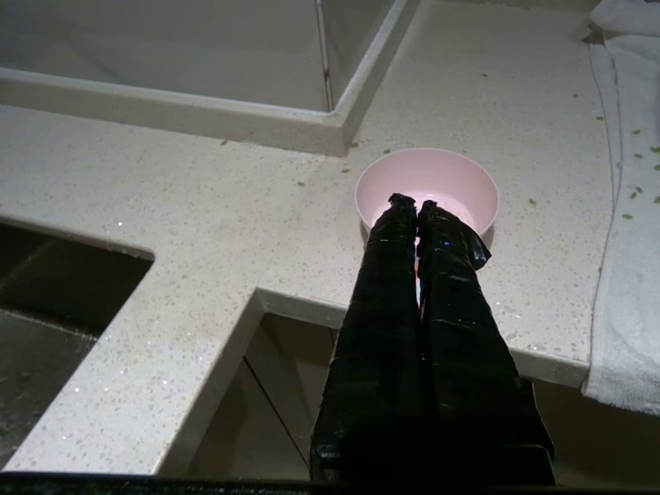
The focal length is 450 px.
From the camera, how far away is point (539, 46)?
24.21 inches

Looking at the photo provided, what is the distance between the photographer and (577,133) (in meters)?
0.49

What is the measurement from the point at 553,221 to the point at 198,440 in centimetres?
36.1

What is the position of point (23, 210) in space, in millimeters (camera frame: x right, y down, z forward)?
(-318, -38, 500)

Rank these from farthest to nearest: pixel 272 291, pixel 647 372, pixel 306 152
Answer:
pixel 306 152 > pixel 272 291 > pixel 647 372

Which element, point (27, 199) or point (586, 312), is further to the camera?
point (27, 199)

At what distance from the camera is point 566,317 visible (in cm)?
35.1

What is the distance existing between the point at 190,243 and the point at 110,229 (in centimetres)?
8.9

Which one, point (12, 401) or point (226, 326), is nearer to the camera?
point (226, 326)

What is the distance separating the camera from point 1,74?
59.6 centimetres

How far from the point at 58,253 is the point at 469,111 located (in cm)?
49.3

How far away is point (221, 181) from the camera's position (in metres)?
0.49

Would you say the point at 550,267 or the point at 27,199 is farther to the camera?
the point at 27,199

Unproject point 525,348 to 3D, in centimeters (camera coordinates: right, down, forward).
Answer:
(15.3, 7.9, 34.1)

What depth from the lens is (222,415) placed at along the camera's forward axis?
39.0cm

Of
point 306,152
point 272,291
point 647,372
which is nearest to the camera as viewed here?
point 647,372

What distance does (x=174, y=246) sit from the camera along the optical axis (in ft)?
1.45

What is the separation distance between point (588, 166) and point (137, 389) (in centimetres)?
46.9

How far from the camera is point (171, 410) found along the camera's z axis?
0.34m

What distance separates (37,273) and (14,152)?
0.14m

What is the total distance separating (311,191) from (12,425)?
0.48 m

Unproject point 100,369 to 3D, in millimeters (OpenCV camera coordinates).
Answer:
(-179, 96, 370)

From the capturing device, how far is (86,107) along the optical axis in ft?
1.89
